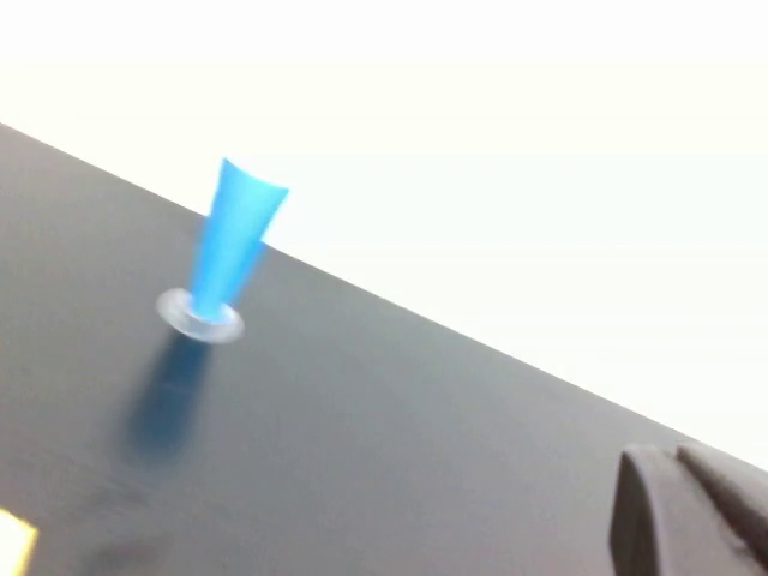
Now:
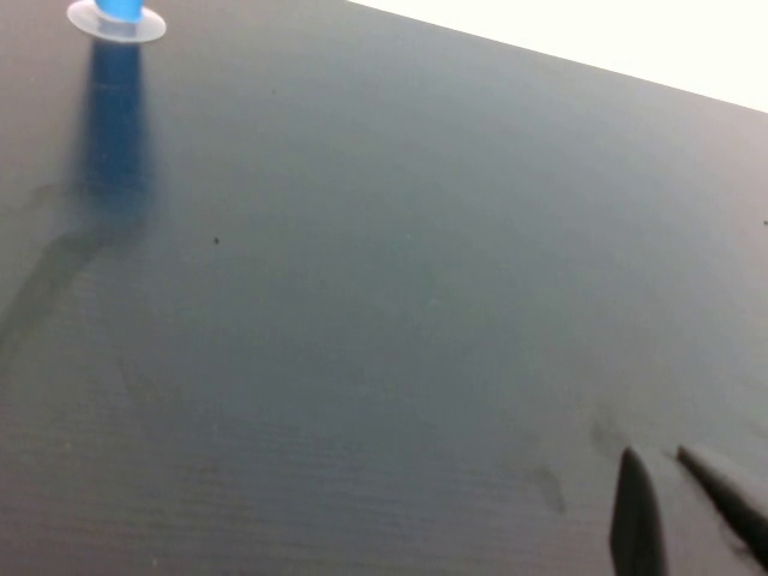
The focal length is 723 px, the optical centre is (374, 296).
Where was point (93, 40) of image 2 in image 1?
[176, 333]
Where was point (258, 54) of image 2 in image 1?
[307, 358]
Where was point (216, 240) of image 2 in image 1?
[229, 564]
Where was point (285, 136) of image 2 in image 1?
[310, 450]
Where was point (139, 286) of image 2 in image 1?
out of view
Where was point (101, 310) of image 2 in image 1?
out of view
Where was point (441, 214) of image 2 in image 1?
[427, 554]
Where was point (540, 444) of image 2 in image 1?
out of view
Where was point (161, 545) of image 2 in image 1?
out of view
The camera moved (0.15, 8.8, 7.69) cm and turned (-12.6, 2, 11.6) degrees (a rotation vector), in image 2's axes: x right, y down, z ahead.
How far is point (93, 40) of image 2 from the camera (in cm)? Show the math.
Same point in image 1: (176, 333)
Lens distortion: small
With the camera's turn undone = (176, 333) rotated by (12.6, -2, -11.6) degrees = (143, 216)
Shift in y = 216 - 40 = 176 px
Pixels from centre = 216 - 296 = -80 px
Depth = (focal length * move down - pixels from centre * move ahead) / shift = (723 * 8.8 - (-80) * 7.69) / 176 = (6362.4 - (-615.2)) / 176 = 6977.6 / 176 = 39.6 cm
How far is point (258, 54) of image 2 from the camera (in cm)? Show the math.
Same point in image 1: (307, 358)
Lens distortion: small
With the camera's turn undone = (307, 358) rotated by (12.6, -2, -11.6) degrees = (279, 214)
Shift in y = 214 - 54 = 160 px
Pixels from centre = 214 - 296 = -82 px
Depth = (focal length * move down - pixels from centre * move ahead) / shift = (723 * 8.8 - (-82) * 7.69) / 160 = (6362.4 - (-630.58)) / 160 = 6992.98 / 160 = 43.7 cm
